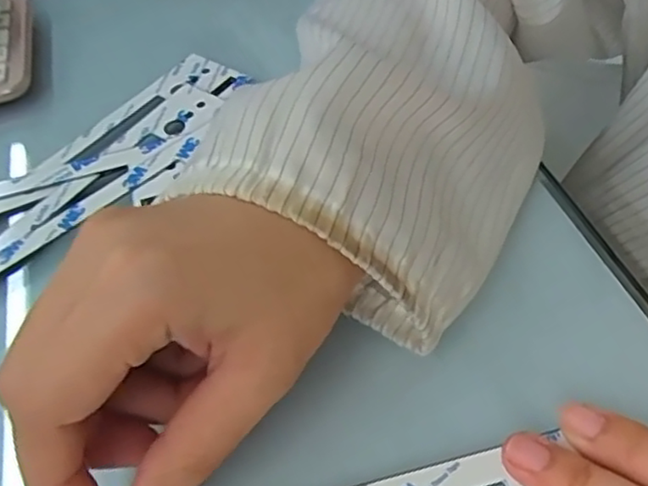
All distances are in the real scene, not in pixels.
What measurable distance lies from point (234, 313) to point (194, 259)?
0.74 inches

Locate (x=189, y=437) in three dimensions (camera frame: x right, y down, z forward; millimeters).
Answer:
(-38, 55, 187)

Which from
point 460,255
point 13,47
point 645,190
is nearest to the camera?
point 460,255

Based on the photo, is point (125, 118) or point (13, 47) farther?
point (13, 47)

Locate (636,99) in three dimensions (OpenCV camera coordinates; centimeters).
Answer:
(14.8, -6.8, 29.0)

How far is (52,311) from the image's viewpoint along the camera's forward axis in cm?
17.6

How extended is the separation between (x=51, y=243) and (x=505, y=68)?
0.664ft

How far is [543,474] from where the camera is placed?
187 millimetres

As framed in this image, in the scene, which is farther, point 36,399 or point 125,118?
point 125,118

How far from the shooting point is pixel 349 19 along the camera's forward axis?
254 millimetres

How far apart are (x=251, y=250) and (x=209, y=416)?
0.164 feet

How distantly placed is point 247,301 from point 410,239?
57 mm

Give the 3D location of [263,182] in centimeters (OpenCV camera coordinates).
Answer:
(-1.8, -1.8, 19.2)

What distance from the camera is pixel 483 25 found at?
241 mm

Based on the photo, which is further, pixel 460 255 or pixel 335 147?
pixel 460 255

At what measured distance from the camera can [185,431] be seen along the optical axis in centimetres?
18.8

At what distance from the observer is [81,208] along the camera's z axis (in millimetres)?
286

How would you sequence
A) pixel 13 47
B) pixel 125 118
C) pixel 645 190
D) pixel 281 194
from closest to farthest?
pixel 281 194 < pixel 645 190 < pixel 125 118 < pixel 13 47

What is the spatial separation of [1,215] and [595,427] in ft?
0.84

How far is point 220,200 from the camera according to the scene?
0.634 ft

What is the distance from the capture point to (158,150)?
30.3 cm

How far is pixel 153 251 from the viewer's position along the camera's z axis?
0.17 metres

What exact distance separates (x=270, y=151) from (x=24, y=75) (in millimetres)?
221
